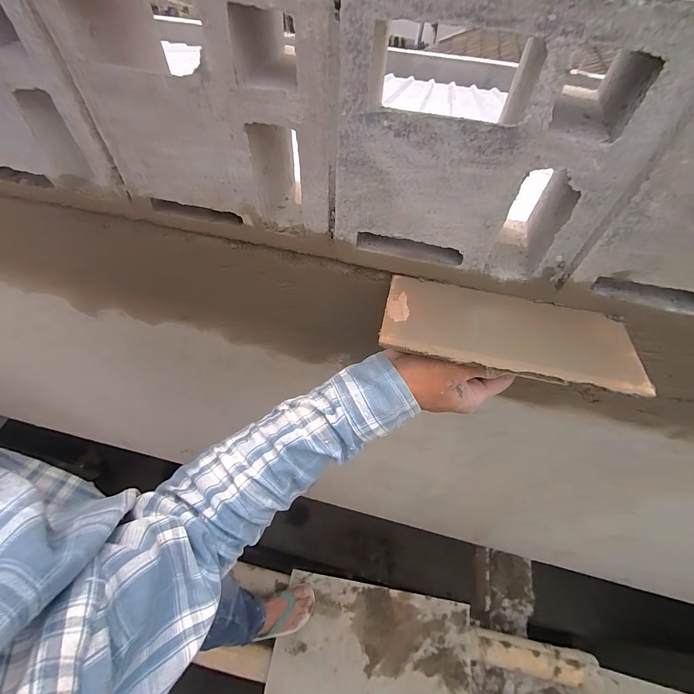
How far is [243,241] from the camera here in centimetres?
35.6

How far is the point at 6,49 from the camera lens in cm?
26.2

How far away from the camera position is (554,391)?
43.0 cm

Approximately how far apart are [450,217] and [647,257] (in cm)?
15.3

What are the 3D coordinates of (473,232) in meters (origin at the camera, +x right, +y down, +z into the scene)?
(0.104, -0.094, 0.287)

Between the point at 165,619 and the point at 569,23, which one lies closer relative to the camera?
the point at 569,23

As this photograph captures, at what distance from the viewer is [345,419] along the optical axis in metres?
0.302

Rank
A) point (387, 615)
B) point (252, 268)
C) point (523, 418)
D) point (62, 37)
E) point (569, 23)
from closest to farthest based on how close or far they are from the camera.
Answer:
point (569, 23)
point (62, 37)
point (252, 268)
point (523, 418)
point (387, 615)

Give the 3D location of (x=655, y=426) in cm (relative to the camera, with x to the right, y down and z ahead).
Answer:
(38.7, 10.0, 43.6)

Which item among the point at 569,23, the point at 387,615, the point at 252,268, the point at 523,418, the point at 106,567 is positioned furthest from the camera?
the point at 387,615

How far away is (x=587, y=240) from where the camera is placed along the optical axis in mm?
269

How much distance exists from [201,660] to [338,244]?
1296 mm

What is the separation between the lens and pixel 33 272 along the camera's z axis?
521 millimetres

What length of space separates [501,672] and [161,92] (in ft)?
5.046

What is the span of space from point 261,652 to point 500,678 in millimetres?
721

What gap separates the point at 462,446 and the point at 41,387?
3.810 feet

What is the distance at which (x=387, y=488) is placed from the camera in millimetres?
984

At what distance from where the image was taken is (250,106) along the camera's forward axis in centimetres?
24.9

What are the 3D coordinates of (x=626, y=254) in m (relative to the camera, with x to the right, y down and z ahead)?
(0.217, -0.072, 0.269)

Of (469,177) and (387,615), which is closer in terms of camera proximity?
(469,177)

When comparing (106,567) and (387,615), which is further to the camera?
(387,615)

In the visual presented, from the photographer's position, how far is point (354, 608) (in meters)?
1.081

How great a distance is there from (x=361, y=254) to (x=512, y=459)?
50.5cm
